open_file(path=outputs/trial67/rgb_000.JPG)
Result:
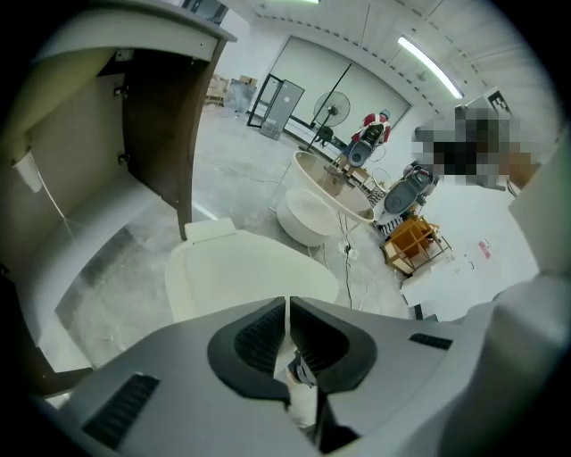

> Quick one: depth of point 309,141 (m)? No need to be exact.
3.3
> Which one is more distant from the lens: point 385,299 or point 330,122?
point 330,122
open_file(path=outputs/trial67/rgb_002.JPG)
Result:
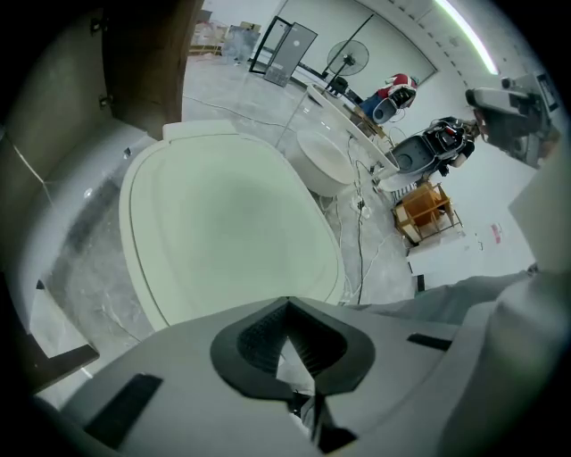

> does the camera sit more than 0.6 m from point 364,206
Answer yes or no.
Yes.
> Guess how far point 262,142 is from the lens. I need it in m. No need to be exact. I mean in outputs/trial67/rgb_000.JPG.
1.9
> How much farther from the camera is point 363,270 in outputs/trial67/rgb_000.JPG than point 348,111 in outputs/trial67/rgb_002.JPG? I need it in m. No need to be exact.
0.6
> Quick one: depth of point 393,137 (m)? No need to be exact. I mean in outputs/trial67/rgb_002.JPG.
2.3
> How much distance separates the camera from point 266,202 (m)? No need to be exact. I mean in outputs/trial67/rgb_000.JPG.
1.0
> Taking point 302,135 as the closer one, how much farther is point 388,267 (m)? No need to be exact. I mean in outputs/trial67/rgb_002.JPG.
0.3
